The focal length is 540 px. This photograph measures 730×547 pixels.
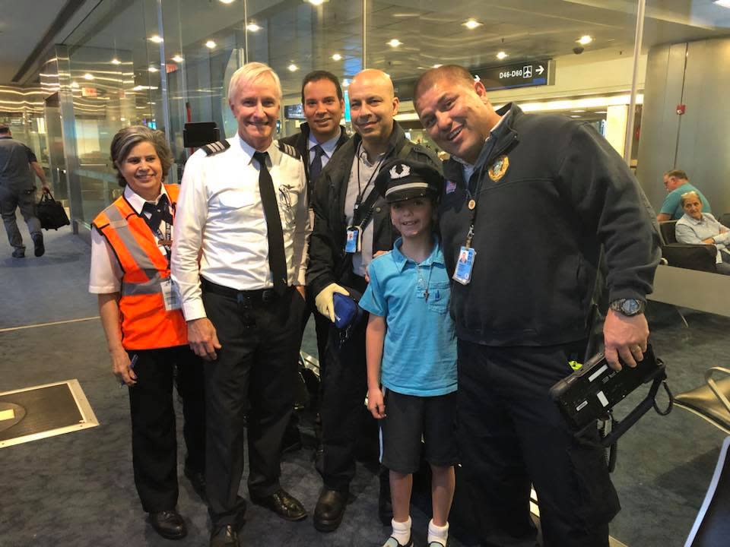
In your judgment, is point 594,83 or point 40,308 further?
point 40,308

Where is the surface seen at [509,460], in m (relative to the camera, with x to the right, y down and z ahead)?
(0.46, 0.59, 1.72)

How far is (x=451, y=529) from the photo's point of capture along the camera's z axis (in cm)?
220

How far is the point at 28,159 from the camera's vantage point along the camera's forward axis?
26.8 feet

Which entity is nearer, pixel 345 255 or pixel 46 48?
pixel 345 255

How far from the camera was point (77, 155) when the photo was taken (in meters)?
9.36

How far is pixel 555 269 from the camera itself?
4.79ft

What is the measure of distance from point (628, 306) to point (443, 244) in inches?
23.2

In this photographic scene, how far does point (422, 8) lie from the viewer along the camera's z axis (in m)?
4.02

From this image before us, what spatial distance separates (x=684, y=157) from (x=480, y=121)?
136cm

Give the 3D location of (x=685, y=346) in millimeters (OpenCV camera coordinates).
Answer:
(1655, 375, 2803)

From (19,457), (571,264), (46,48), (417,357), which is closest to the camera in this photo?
(571,264)

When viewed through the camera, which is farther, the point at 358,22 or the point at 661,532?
the point at 358,22

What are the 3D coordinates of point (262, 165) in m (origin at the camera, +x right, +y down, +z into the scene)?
(-0.38, -0.40, 2.03)

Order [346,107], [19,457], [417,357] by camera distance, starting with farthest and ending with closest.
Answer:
[346,107] → [19,457] → [417,357]

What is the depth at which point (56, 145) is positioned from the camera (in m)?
12.8

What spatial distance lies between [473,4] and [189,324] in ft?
9.20

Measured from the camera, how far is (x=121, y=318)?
2062 mm

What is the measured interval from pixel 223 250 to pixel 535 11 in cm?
228

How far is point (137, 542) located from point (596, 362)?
6.14 ft

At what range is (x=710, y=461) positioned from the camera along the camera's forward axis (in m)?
2.64

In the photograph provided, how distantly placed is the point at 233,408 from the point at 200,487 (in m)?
0.68

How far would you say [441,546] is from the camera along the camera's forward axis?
2.02 metres
